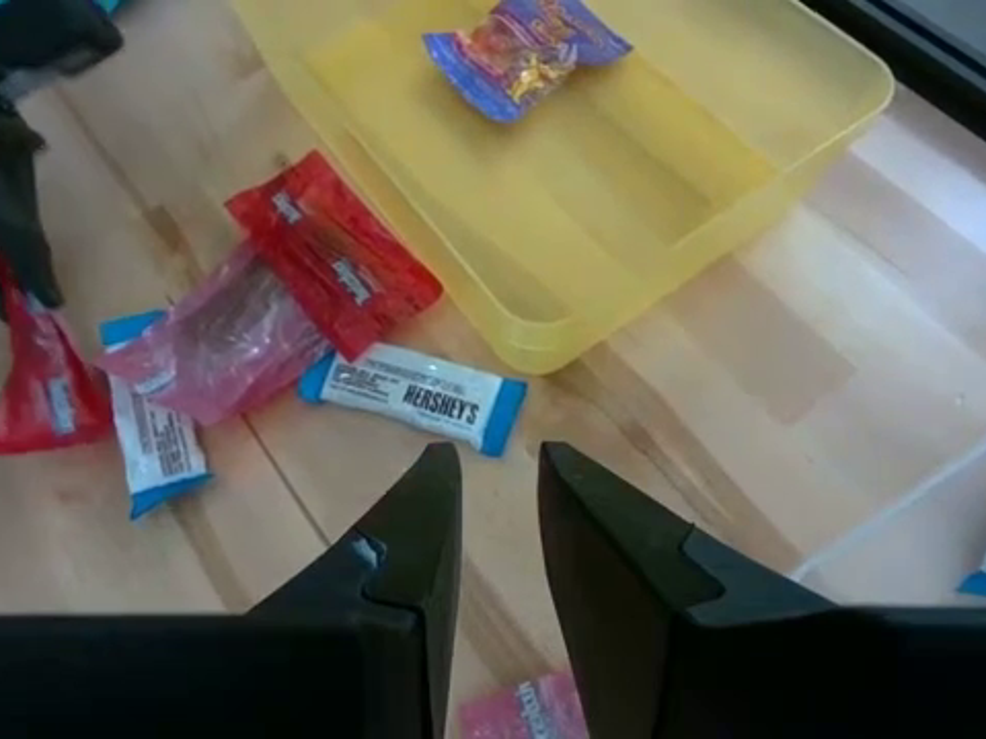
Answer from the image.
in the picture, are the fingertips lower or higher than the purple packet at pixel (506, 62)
Lower.

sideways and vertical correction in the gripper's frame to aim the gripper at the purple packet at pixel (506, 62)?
Right: 1.6 cm / up: 8.1 cm.

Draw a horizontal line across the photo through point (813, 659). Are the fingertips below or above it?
Above.

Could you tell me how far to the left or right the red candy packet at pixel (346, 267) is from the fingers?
Left: 5.8 cm.

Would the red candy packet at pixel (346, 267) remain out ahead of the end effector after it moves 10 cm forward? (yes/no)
Yes.

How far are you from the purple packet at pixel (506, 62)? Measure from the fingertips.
~28.6 cm.

